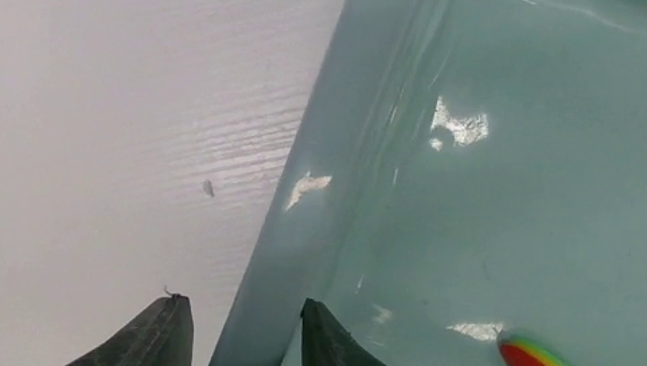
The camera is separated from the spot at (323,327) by 0.115 m.
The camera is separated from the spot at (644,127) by 0.236 m.
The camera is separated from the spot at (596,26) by 0.235 m.
